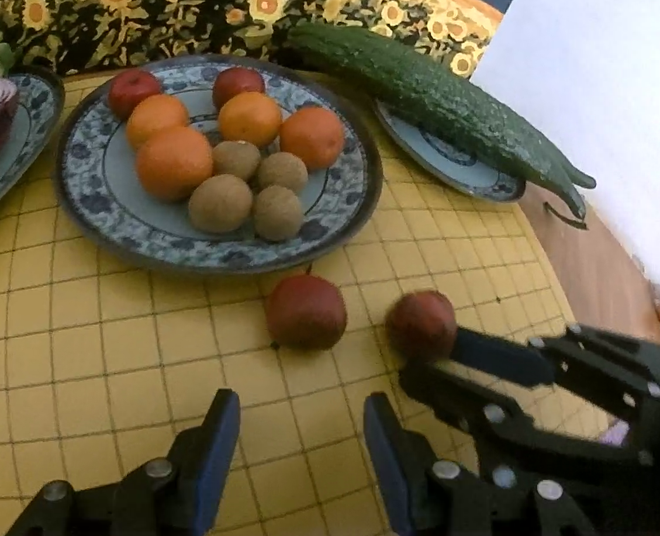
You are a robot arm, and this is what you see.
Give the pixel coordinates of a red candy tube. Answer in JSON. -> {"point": null}
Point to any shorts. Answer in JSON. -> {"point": null}
farther from camera: point <488, 284> or point <436, 138>? Answer in JSON. -> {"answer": "point <436, 138>"}
round blue-patterned plate visible? Answer in JSON. -> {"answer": true}
